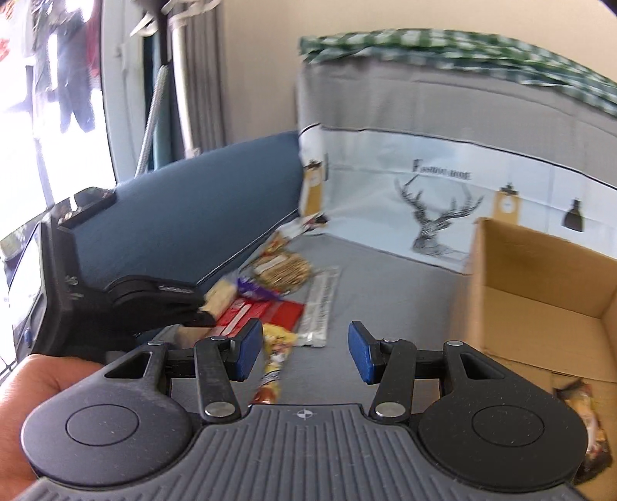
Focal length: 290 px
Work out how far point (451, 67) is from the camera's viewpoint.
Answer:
17.6 inches
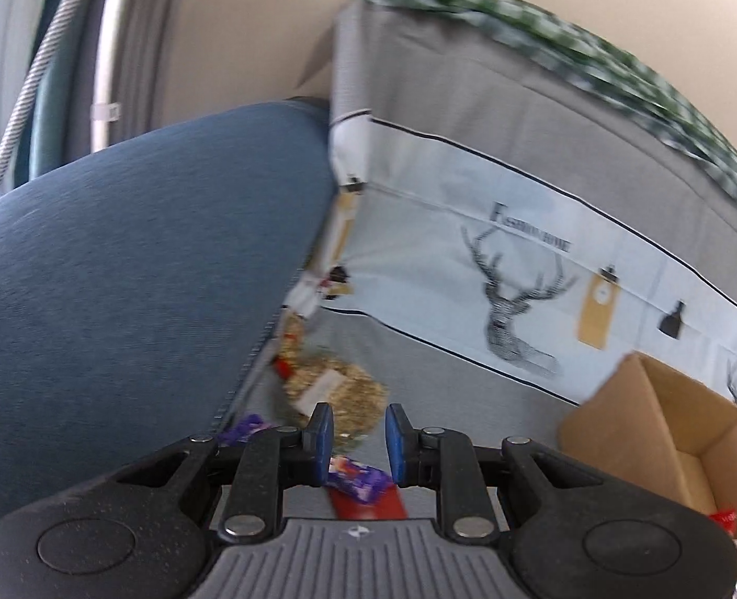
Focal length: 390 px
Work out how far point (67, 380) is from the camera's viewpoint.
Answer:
4.0 inches
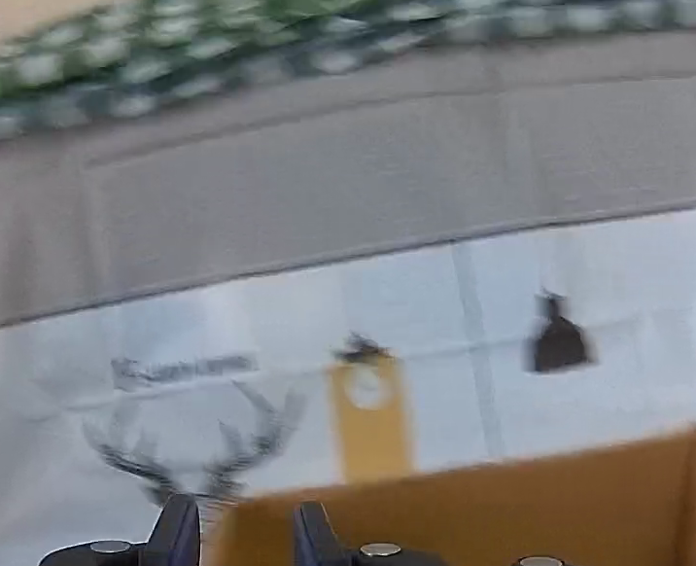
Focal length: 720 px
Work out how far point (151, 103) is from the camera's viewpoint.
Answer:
24.0 inches
